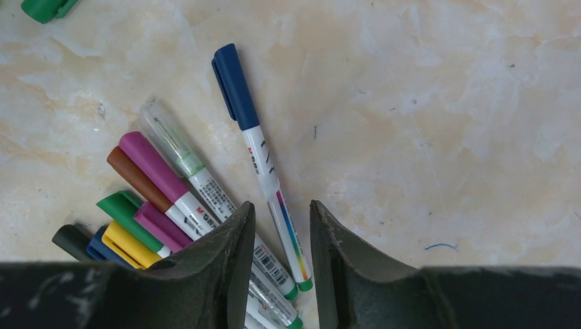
Prompt: The blue-capped pen near (257, 154) farther than the spot at pixel (337, 255) by? Tell me briefly.
Response: I'd say 7.4cm.

Prompt: Checking: how far is the spot at pixel (268, 173) from my camera right now? Tell me briefly.
Response: The camera is 15.9cm from the spot at pixel (268, 173).

Prompt: Need depth of the spot at pixel (3, 231) from the camera. Tell me briefly.
Response: It's about 17.1cm away.

Prompt: I'd like to know the distance between the blue-capped pen near (257, 154) and the spot at pixel (268, 173). Tell me briefly.
Response: They're about 1.2cm apart.

